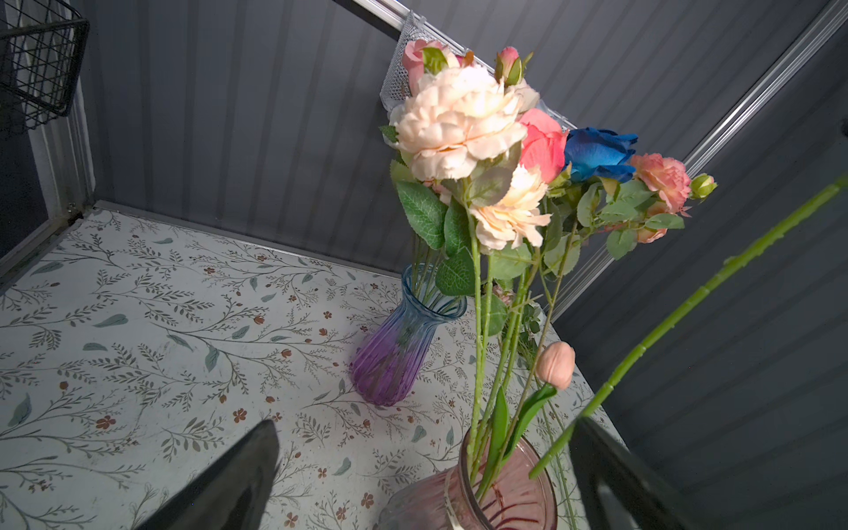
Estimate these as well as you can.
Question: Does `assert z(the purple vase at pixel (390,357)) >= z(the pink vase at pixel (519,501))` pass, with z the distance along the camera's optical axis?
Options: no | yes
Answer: yes

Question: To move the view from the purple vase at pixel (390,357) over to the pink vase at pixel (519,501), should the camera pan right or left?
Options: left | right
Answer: right

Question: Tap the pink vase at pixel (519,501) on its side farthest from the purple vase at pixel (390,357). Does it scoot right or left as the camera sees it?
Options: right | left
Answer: left

